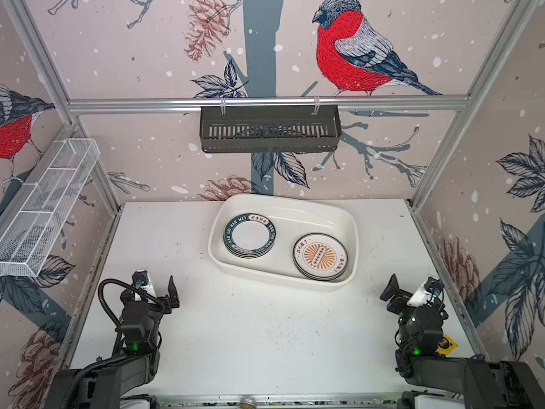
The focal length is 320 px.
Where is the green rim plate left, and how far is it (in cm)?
(250, 235), 110.6 cm
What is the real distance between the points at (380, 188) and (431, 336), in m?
0.702
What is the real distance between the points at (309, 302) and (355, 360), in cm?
20.2
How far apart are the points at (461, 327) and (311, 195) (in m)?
0.654
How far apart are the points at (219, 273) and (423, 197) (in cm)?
83.5
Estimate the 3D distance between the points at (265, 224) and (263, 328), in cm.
37.5
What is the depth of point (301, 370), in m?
0.854
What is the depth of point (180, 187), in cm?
122.1
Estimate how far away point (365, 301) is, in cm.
96.7
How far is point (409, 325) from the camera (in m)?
0.703
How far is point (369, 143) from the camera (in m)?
1.085
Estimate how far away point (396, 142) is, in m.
1.073
